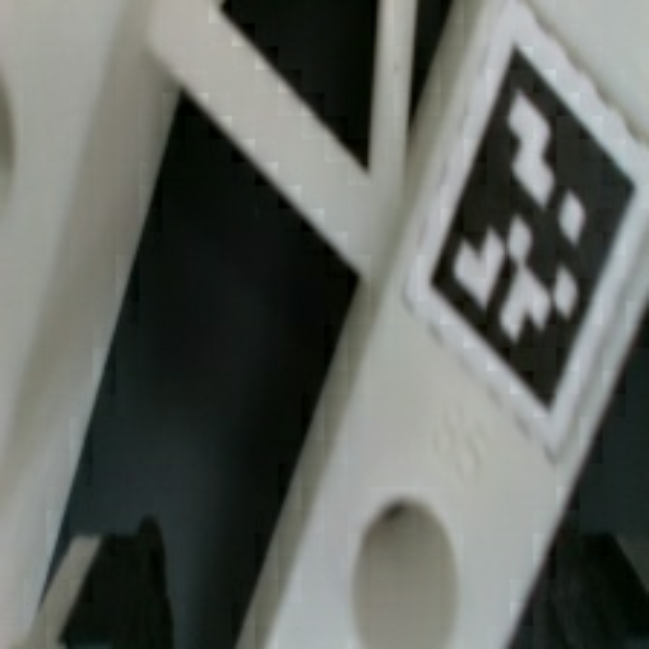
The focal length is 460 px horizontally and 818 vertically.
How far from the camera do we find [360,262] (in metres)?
0.070

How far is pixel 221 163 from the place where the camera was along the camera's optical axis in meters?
0.089

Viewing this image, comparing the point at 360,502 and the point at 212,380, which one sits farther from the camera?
the point at 212,380

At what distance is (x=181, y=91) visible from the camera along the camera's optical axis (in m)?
0.088

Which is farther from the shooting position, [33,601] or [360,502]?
[33,601]

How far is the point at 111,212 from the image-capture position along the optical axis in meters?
0.076

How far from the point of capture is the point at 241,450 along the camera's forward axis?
0.095 m

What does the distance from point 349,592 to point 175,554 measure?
4.9cm

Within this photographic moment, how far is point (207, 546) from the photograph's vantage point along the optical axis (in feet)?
0.322

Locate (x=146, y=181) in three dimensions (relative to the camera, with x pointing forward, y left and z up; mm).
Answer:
(86, 34, 15)

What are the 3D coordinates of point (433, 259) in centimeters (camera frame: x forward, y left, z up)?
(6.1, -1.4, 0.5)

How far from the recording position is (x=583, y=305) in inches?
2.41

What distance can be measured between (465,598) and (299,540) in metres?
0.024

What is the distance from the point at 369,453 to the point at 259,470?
0.038m

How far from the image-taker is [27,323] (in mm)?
65

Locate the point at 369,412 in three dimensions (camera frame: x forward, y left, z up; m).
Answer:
(0.063, -0.006, -0.007)

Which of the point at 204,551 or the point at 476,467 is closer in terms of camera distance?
the point at 476,467

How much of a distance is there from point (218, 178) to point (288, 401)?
2.9 centimetres

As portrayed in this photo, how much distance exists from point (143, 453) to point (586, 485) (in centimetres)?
9.2

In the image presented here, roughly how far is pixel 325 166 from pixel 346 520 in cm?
2.9

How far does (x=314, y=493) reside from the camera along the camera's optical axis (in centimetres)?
6.6
